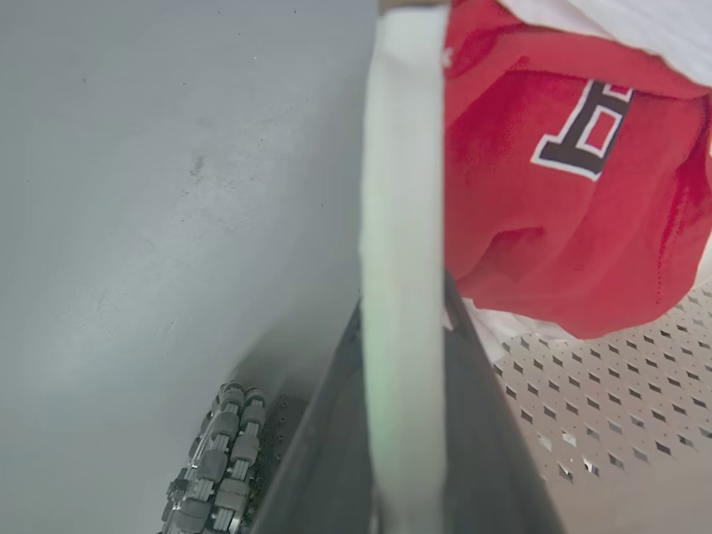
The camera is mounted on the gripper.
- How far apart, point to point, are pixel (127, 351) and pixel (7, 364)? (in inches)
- They're about 4.6 inches apart.
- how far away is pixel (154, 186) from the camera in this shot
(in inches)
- Its depth is about 16.3 inches.
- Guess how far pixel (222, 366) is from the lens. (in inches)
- I'd estimate 18.7 inches.
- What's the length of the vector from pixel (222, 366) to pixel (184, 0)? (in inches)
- I get 14.1 inches.
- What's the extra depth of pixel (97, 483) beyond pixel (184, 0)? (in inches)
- Approximately 5.6 inches.
